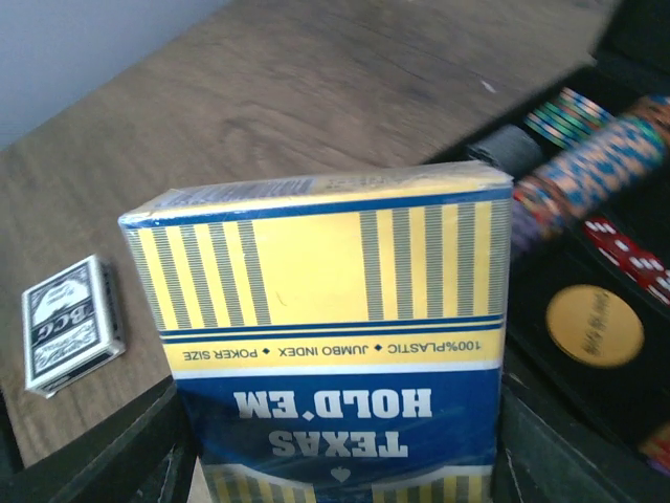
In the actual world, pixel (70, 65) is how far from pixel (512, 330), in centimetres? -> It's about 60.8 centimetres.
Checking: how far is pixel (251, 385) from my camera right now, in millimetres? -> 79 millimetres, roughly.
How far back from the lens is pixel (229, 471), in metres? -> It's roughly 0.087 metres from the lens.
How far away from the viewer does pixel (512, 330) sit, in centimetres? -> Somewhere near 21.7 centimetres.
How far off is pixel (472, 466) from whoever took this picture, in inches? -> Roughly 3.2 inches from the viewpoint.
